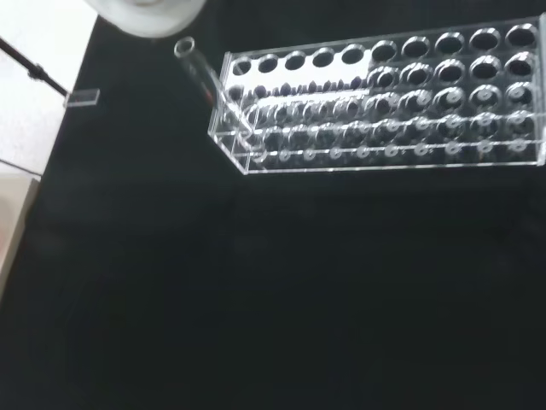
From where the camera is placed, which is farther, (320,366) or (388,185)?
(388,185)

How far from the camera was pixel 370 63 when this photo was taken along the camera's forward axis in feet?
1.34

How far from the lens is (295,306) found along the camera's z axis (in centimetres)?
41.5

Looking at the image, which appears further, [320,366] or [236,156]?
[236,156]

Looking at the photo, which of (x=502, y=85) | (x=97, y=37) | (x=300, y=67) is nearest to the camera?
(x=502, y=85)

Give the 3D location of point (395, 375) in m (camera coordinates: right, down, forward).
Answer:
(0.085, 0.120, 0.370)

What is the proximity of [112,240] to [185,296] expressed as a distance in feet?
0.35

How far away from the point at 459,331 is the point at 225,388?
18.1 cm

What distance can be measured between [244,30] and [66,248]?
29.1cm

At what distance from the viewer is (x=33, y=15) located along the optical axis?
201.0cm

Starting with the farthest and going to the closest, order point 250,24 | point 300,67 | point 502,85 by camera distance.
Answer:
1. point 250,24
2. point 300,67
3. point 502,85

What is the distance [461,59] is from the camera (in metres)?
0.39

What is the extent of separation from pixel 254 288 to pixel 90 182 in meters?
0.23

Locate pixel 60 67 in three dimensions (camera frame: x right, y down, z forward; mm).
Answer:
(-755, -486, 1844)

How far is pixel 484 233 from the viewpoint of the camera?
15.30 inches

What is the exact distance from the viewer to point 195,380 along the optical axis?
0.42 metres

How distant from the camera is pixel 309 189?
0.46 m

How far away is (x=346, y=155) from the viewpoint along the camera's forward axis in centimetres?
45.2

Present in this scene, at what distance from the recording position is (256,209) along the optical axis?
1.523 ft

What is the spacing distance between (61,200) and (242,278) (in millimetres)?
234

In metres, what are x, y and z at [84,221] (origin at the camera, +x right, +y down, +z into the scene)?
(-0.193, 0.016, 0.528)

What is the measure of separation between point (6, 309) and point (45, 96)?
1.39 meters
